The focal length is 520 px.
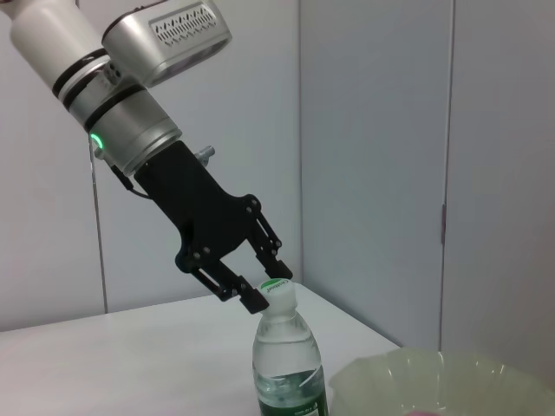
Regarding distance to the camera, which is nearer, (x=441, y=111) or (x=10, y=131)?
(x=441, y=111)

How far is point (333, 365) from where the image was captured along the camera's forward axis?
0.67 metres

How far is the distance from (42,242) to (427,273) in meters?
0.57

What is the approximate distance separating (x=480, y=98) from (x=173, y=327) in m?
0.53

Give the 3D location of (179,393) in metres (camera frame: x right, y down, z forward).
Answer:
(-0.119, 0.211, 0.607)

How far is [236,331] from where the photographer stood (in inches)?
30.23

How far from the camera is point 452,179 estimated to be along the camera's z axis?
1.954ft

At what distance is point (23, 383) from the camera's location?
633 millimetres

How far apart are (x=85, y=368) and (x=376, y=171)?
18.14 inches

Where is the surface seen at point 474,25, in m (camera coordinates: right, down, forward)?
(0.195, -0.187, 0.540)

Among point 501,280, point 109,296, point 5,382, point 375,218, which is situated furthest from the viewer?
point 109,296

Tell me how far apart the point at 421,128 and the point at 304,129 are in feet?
1.06

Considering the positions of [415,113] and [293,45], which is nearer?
[415,113]

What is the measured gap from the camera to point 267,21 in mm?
891

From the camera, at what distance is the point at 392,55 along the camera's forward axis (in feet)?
2.21

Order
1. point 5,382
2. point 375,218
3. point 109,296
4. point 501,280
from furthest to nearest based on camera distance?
1. point 109,296
2. point 375,218
3. point 5,382
4. point 501,280

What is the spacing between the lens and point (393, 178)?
2.294 feet

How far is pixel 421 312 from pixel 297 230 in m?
0.36

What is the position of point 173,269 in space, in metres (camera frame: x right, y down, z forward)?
(-0.190, 0.103, 0.904)

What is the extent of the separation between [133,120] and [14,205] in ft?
1.64

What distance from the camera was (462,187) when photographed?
0.58m

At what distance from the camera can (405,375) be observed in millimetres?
565
